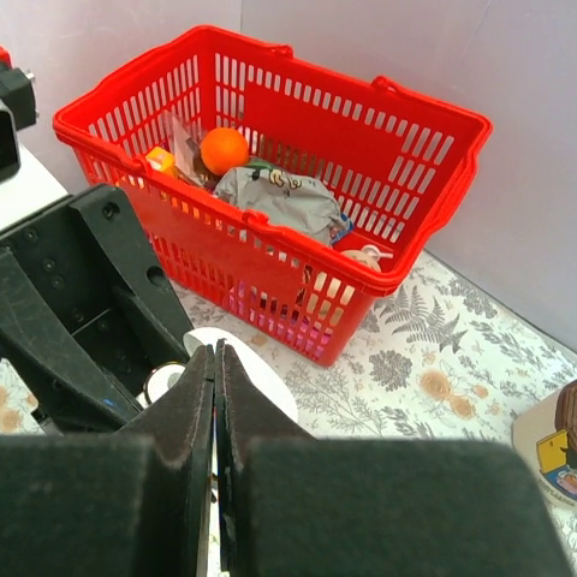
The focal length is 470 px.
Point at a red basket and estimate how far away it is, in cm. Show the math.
Pixel: (392, 149)
Edges: (184, 285), (312, 65)
Span in pixels = sqrt((312 - 184)^2 + (285 - 65)^2) = 255 px
Actual span: about 35.6 cm
Distance = focal length * actual span / span in pixels = 470 * 35.6 / 255 = 65.6 cm
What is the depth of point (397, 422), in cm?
58.8
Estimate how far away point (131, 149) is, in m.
0.693
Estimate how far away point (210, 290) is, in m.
0.658
